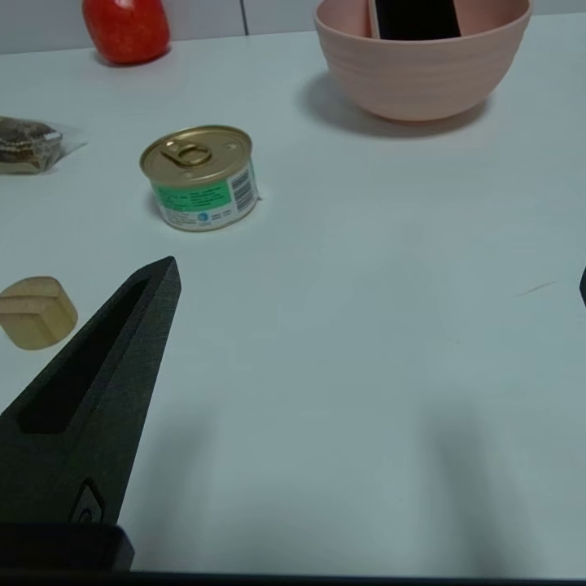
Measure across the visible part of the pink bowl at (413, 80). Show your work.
Actual size: about 12.2 cm
Edges: (326, 61), (512, 61)
Size in the image = 512 - 326 = 186 px
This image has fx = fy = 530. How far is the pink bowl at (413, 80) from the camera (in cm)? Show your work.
Distance from the camera = focal length * actual size / size in the image = 530 * 12.2 / 186 = 34.8 cm
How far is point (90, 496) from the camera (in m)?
0.075
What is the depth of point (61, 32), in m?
0.573
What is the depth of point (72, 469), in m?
0.070
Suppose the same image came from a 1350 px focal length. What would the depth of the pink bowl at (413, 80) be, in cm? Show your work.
Distance from the camera = focal length * actual size / size in the image = 1350 * 12.2 / 186 = 88.5 cm
